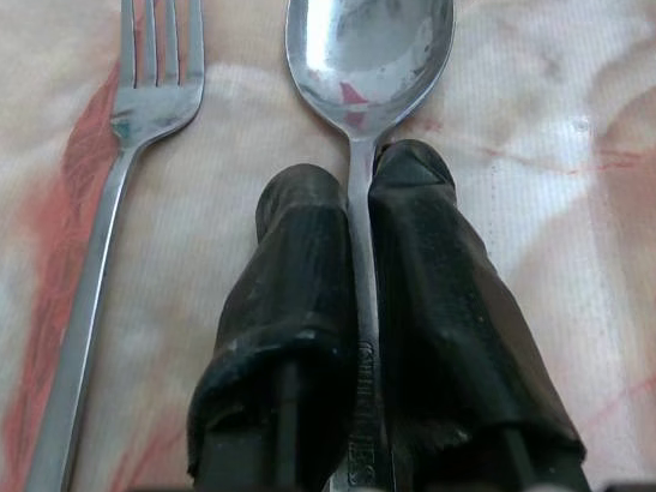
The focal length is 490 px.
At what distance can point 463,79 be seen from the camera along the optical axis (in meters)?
0.113

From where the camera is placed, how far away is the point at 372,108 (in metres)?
0.108

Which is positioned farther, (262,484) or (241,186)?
(241,186)

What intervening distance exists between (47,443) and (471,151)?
3.97 inches

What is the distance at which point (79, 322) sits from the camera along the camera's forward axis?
95 millimetres

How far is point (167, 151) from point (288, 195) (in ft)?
0.156

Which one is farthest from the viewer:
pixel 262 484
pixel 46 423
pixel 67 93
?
pixel 67 93

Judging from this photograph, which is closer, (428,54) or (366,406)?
(366,406)

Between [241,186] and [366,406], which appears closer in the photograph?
[366,406]

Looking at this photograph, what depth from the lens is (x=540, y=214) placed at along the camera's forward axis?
0.100m

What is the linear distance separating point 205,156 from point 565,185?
0.080 meters

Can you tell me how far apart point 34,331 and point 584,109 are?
129mm

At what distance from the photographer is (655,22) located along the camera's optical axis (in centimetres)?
11.5

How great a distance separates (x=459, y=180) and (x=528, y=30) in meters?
0.047

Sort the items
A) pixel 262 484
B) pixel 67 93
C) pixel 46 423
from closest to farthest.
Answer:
pixel 262 484 → pixel 46 423 → pixel 67 93

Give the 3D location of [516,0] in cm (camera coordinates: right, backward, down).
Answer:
(4.9, -12.1, -6.3)

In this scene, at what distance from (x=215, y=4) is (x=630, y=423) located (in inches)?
5.33

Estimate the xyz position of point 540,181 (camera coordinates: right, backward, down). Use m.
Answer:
(0.046, -0.103, -0.014)

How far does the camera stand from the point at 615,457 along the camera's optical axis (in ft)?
0.265

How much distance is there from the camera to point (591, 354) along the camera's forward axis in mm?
88

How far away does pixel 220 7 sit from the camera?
12.9cm

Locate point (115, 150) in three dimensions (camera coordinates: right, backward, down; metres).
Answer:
(-0.051, -0.115, -0.023)

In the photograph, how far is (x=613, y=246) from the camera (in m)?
0.095
